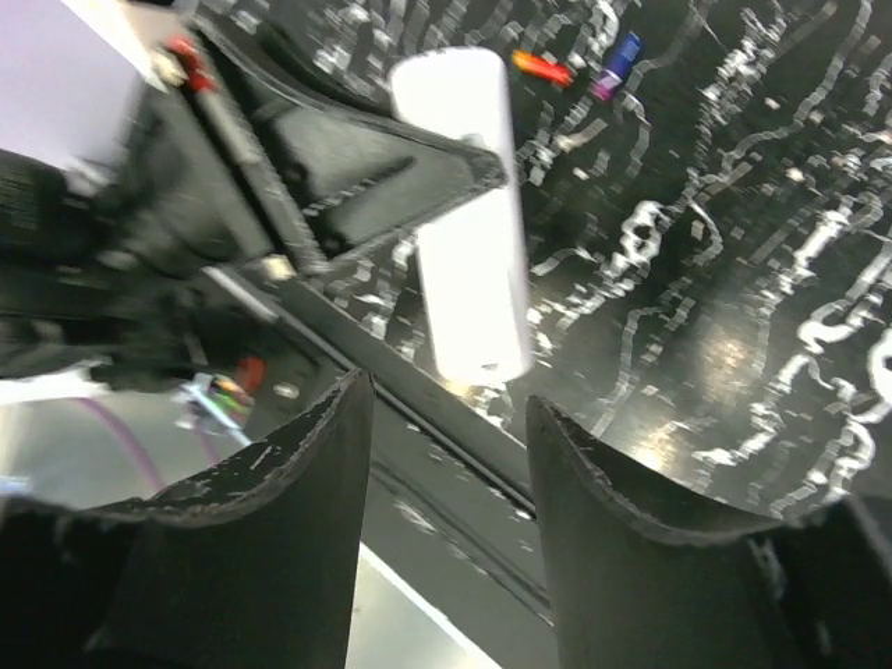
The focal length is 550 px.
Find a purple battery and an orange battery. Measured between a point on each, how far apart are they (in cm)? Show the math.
Purple battery: pixel (620, 63), depth ≈ 37.9 cm
Orange battery: pixel (524, 62), depth ≈ 40.3 cm
Difference across the image ≈ 6.5 cm
Depth difference = 40.3 - 37.9 = 2.4 cm
Straight-line distance = √(difference across the image² + depth difference²) = √(6.5² + 2.4²) = 6.9 cm
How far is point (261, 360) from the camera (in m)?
0.518
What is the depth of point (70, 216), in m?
0.213
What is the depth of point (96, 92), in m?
0.580
